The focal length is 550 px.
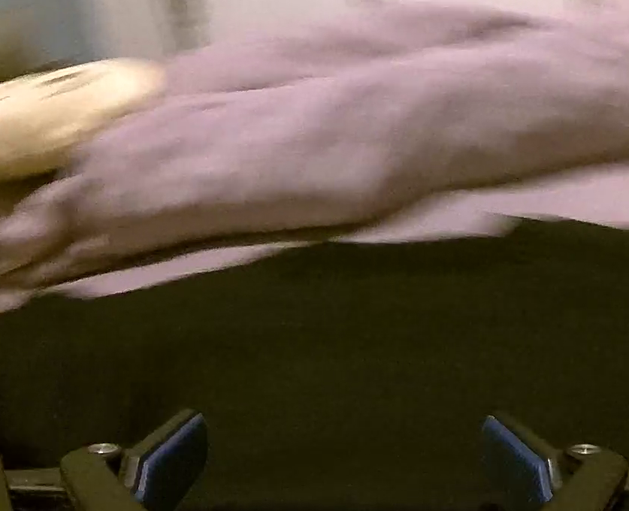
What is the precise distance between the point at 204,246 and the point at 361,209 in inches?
6.38

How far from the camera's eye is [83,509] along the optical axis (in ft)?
0.234

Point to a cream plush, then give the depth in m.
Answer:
[34, 119], 0.571 m

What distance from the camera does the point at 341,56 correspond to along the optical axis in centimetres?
77.9

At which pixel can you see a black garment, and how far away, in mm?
(373, 337), 307 mm

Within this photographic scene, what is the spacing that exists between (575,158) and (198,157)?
1.192 ft

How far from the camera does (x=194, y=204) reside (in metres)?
0.530

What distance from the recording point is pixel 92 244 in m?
0.577

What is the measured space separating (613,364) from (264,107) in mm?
440

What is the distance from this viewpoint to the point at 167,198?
1.757ft

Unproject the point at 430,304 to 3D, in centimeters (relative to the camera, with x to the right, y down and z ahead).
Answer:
(6.7, 2.8, 32.3)

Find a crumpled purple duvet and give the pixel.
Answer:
(448, 112)

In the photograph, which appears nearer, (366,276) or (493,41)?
(366,276)

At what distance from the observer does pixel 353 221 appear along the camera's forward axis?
1.720 feet

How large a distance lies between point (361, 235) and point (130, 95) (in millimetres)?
346

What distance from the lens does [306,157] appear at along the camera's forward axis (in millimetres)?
517

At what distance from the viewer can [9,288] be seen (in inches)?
23.89

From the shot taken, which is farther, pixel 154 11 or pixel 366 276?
pixel 154 11

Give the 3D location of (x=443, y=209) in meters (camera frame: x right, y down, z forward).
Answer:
(0.112, -0.041, 0.484)

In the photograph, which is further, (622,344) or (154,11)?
(154,11)
